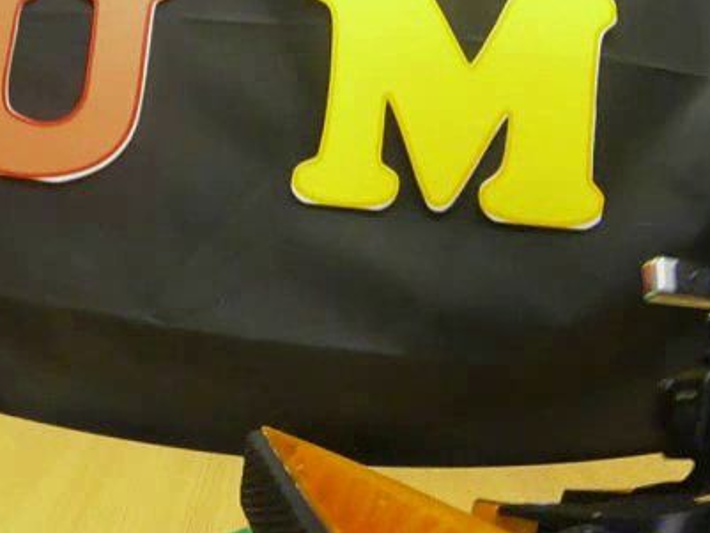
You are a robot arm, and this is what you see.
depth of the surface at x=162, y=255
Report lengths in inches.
21.3 in
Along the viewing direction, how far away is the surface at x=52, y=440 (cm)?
53.7 cm
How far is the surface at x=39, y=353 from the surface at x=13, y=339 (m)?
0.035 m
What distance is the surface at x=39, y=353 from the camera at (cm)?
54.7 cm
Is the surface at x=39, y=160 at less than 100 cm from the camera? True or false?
true
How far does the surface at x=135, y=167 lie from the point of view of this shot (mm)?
503 mm
